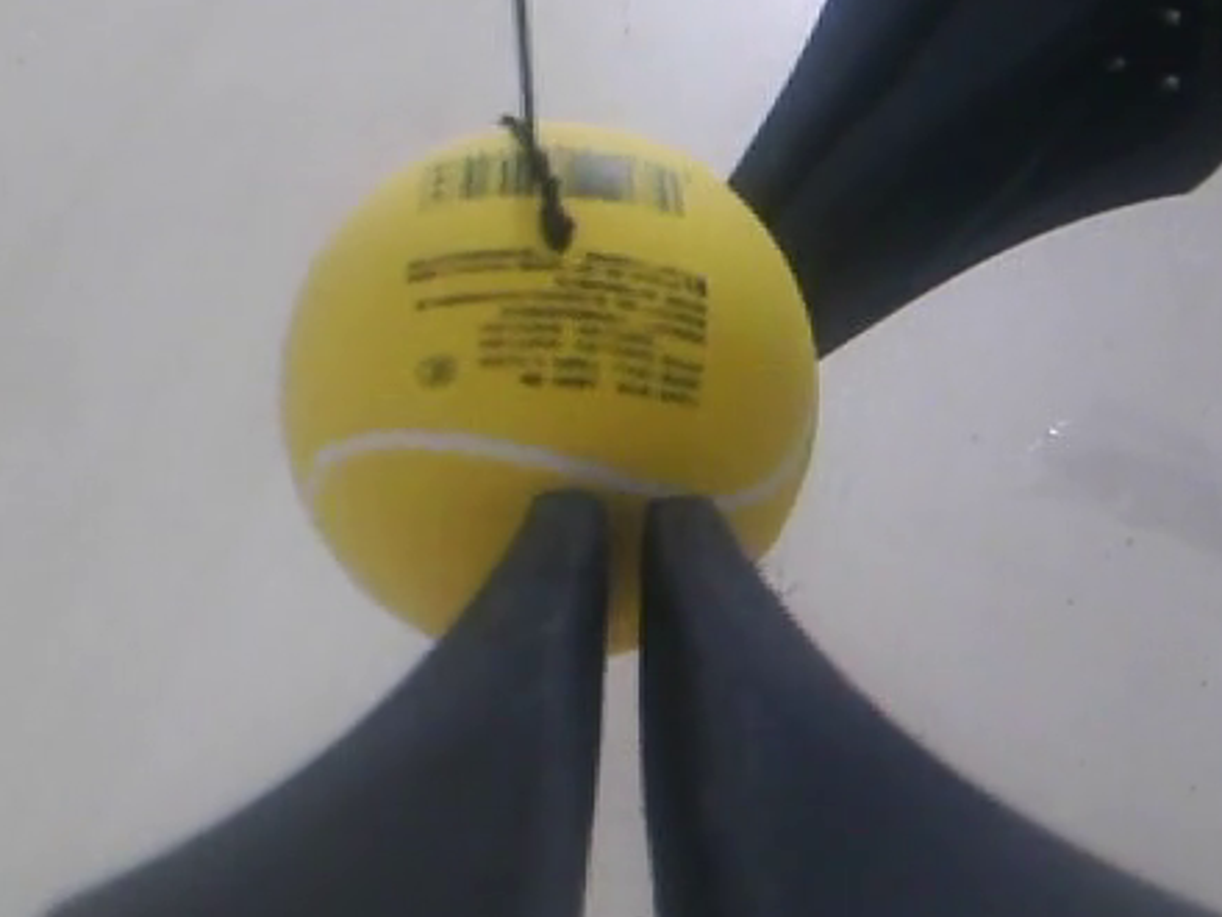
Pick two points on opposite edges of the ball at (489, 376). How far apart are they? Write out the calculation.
Real size: about 5.3 cm
Opposite edges: (284, 427), (802, 300)
Size in the image = sqrt((802 - 284)^2 + (427 - 300)^2) = 533 px
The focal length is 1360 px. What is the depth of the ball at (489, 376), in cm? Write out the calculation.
Distance = focal length * real size / size in the image = 1360 * 5.3 / 533 = 13.5 cm
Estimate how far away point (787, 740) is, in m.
0.073
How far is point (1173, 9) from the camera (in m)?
0.165
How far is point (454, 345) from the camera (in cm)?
12.6
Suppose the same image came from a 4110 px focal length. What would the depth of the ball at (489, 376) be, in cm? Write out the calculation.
Distance = focal length * real size / size in the image = 4110 * 5.3 / 533 = 40.9 cm
